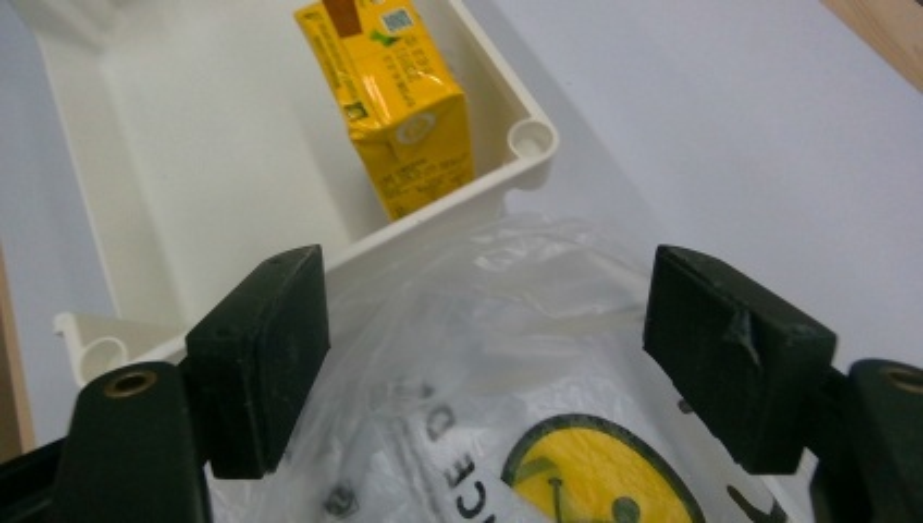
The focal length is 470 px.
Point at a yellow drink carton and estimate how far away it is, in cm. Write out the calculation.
Pixel: (399, 94)
Edges: (344, 116), (445, 66)
Size in pixels = √((445 − 344)² + (116 − 66)²) = 113 px
True size ≈ 3.7 cm
Depth = focal length × true size ÷ size in pixels = 470 × 3.7 ÷ 113 = 15.4 cm
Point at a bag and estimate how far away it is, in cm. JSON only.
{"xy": [495, 408], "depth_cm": 21.9}
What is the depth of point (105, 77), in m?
0.304
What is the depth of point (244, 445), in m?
0.071
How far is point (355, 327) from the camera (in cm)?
19.3
